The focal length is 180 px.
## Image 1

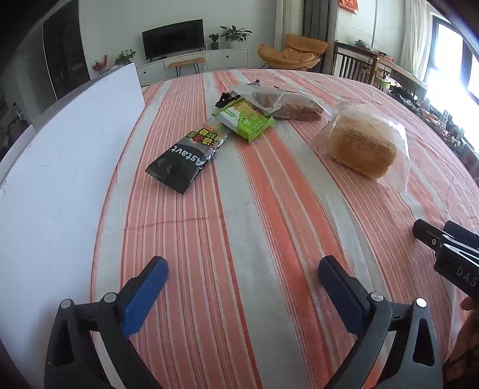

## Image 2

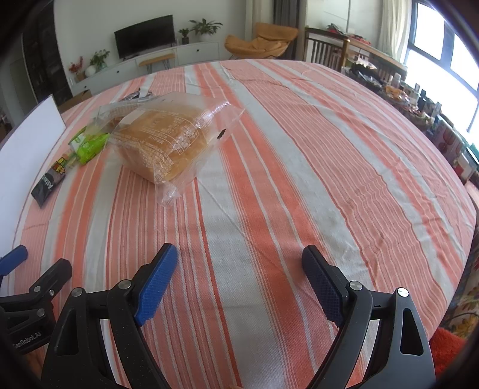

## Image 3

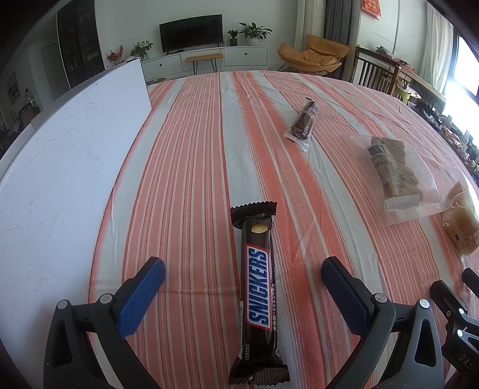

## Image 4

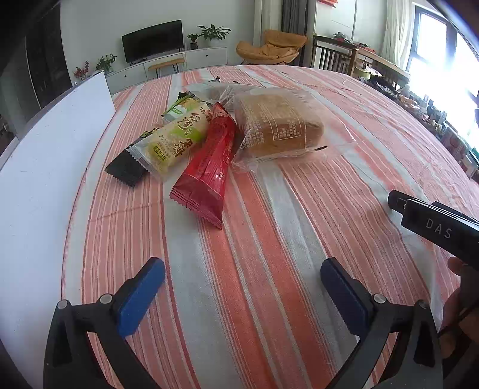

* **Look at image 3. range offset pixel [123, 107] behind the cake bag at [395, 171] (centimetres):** 2.4
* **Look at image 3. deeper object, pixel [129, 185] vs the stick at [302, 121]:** stick at [302, 121]
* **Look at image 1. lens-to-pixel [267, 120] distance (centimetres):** 20.4
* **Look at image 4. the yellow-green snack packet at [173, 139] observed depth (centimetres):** 15.5
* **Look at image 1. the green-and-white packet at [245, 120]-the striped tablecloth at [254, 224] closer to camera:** striped tablecloth
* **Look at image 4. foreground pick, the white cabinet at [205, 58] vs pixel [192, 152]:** pixel [192, 152]
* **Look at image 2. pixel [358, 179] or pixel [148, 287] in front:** pixel [148, 287]
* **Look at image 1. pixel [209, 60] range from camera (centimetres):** 194.6
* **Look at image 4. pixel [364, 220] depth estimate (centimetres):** 13.5
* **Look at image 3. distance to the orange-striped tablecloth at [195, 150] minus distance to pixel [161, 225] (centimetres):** 5.4
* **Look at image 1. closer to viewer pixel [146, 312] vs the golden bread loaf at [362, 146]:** pixel [146, 312]
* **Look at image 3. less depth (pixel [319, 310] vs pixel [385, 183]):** pixel [319, 310]
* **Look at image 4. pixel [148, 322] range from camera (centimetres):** 8.9
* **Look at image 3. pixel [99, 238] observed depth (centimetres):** 12.2
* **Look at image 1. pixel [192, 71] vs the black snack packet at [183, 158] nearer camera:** black snack packet at [183, 158]
